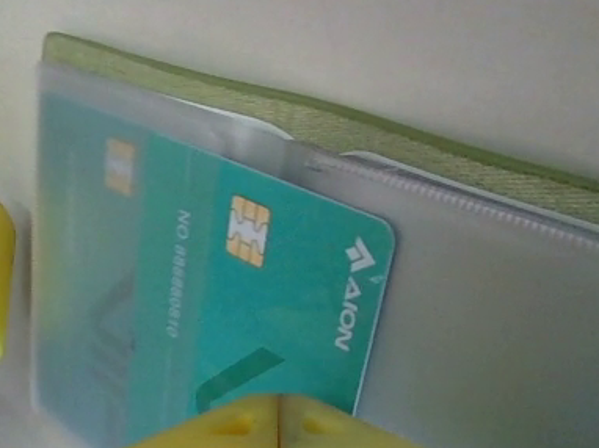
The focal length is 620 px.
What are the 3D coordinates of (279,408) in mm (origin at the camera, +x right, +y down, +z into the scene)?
(-3, 25, 86)

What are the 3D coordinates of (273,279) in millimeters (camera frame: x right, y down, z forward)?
(-5, 10, 112)

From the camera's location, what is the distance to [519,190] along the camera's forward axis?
0.089 metres

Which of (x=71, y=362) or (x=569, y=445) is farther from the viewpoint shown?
(x=71, y=362)

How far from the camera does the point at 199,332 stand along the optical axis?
0.126 meters

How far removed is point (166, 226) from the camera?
12.5 centimetres

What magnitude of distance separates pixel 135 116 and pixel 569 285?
0.086m

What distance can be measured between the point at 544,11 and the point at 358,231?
0.042 m

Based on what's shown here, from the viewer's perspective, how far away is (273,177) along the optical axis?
108 millimetres

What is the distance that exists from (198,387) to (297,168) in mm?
55

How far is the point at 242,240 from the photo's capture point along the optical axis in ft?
0.374

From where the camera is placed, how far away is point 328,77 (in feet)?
0.342

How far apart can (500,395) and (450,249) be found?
0.024 meters

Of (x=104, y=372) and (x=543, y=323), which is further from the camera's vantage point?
(x=104, y=372)

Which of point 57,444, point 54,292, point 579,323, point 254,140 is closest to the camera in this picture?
point 579,323

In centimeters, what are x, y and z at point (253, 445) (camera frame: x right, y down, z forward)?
(-0.6, 2.7, 7.5)

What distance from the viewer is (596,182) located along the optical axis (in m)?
0.084

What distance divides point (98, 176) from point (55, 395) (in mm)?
70

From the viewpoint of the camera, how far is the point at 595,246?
8.5cm

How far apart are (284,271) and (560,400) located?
4.8 cm

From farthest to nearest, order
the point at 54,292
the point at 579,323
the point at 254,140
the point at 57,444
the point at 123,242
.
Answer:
the point at 57,444 > the point at 54,292 > the point at 123,242 > the point at 254,140 > the point at 579,323

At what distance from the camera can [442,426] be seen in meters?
0.102
